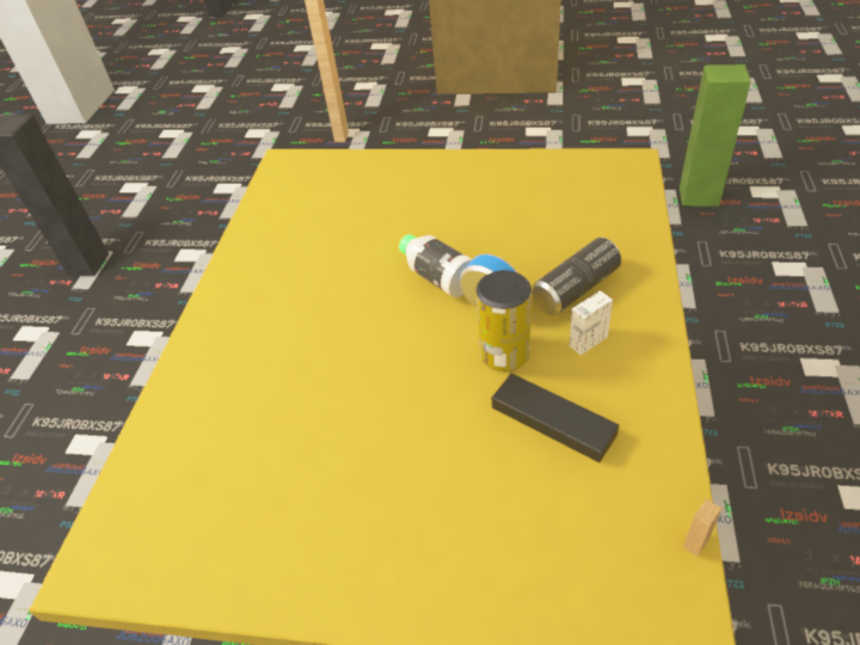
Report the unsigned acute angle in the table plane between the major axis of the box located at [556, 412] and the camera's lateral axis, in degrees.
Roughly 36 deg
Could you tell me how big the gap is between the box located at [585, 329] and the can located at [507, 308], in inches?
Roughly 2.1 inches
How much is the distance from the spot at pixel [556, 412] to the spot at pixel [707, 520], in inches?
Roughly 8.3 inches
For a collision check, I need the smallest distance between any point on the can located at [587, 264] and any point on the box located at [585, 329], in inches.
Roughly 1.6 inches
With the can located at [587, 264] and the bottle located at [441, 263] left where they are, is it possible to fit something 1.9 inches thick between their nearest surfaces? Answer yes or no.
Yes
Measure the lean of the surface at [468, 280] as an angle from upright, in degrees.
Roughly 1 deg
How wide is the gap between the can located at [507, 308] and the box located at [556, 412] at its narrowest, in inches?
Roughly 0.7 inches
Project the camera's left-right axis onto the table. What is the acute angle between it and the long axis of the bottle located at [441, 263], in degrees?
Roughly 46 deg
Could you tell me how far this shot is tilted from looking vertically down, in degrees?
Roughly 44 deg
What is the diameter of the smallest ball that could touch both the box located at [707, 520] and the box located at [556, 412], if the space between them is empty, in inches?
Roughly 4.7 inches
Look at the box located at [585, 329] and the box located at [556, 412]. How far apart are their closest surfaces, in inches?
Roughly 3.4 inches
